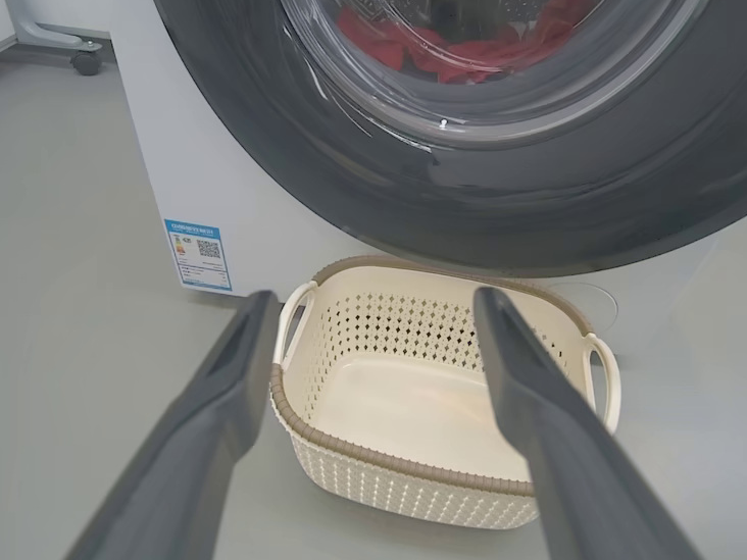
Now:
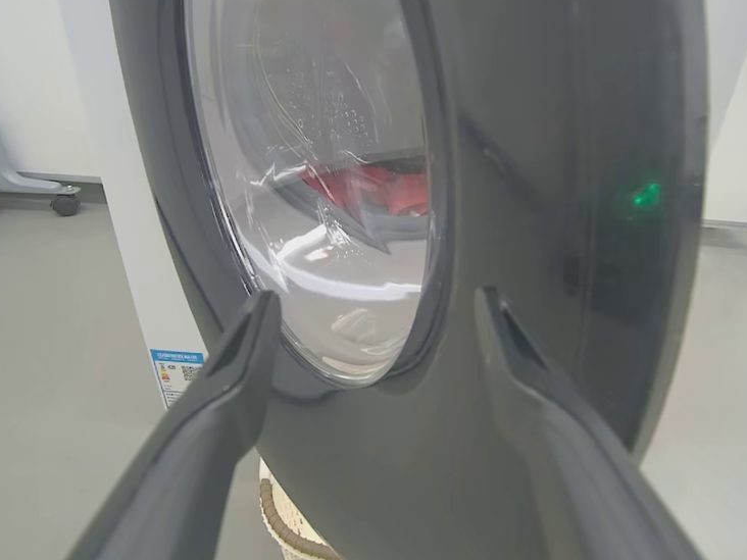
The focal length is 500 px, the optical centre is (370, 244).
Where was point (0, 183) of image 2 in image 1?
[18, 34]
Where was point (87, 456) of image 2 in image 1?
[101, 321]
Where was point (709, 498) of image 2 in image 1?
[740, 430]
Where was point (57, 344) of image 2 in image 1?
[75, 207]
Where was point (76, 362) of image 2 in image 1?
[93, 227]
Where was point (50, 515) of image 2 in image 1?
[63, 375]
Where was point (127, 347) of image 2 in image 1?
[145, 216]
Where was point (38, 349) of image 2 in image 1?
[56, 210]
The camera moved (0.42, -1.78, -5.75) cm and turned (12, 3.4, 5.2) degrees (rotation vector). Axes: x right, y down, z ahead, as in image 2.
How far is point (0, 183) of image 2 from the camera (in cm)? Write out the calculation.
Same point in image 1: (18, 34)
Lens distortion: too large to triangulate
Depth ≈ 107.8 cm
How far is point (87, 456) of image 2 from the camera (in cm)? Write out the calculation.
Same point in image 1: (101, 321)
Lens distortion: too large to triangulate
Depth ≈ 59.4 cm
